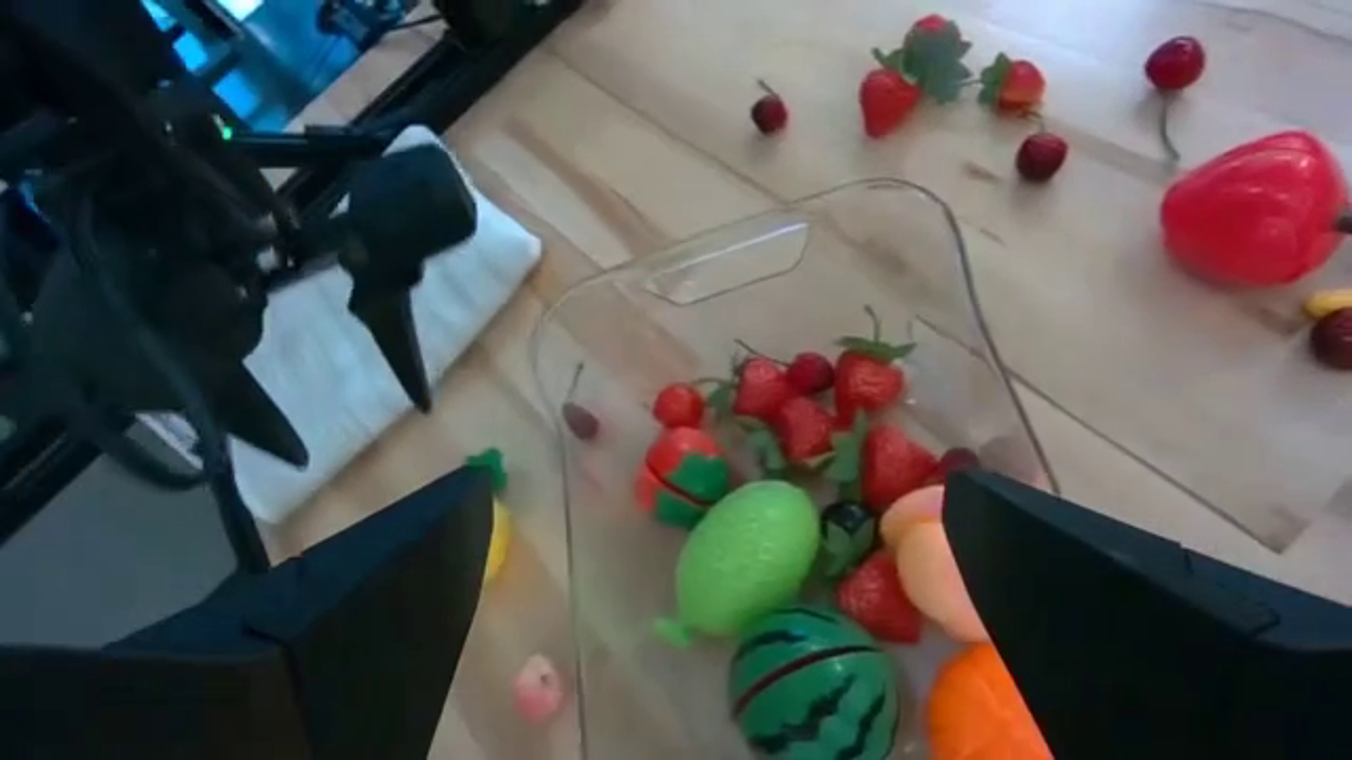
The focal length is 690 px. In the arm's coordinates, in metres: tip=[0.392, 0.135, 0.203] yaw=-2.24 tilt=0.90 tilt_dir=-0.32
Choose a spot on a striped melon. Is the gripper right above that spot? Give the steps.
Striped melon: at (814, 682)
Going straight down, the gripper lands at: (892, 626)
Error right in the image ~ -0.023 m
Error up in the image ~ -0.021 m
Image right, in the arm's axes = (cos(yaw), sin(yaw)) = (cos(-2.24), sin(-2.24)) = (-0.620, -0.784)
Image up, in the arm's axes = (-sin(yaw), cos(yaw)) = (0.784, -0.620)
Move = error right * image right + error up * image up = -0.023 * (-0.620, -0.784) + (-0.021) * (0.784, -0.620) = (-0.002, 0.031) m
New position = tip + move = (0.392, 0.135) + (-0.002, 0.031) = (0.390, 0.166) m
Distance to move = sqrt((-0.002)**2 + 0.031**2) = 0.031 m
Lined up (within 0.02 m)? 0.031 >= 0.02, so no
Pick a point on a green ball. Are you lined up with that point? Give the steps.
Green ball: at (744, 554)
Going straight down, the gripper lands at: (892, 626)
Error right in the image ~ -0.050 m
Error up in the image ~ 0.027 m
Image right, in the arm's axes = (cos(yaw), sin(yaw)) = (cos(-2.24), sin(-2.24)) = (-0.620, -0.784)
Image up, in the arm's axes = (-sin(yaw), cos(yaw)) = (0.784, -0.620)
Move = error right * image right + error up * image up = -0.050 * (-0.620, -0.784) + 0.027 * (0.784, -0.620) = (0.052, 0.022) m
New position = tip + move = (0.392, 0.135) + (0.052, 0.022) = (0.444, 0.157) m
Distance to move = sqrt(0.052**2 + 0.022**2) = 0.056 m
Lined up (within 0.02 m)? 0.056 >= 0.02, so no
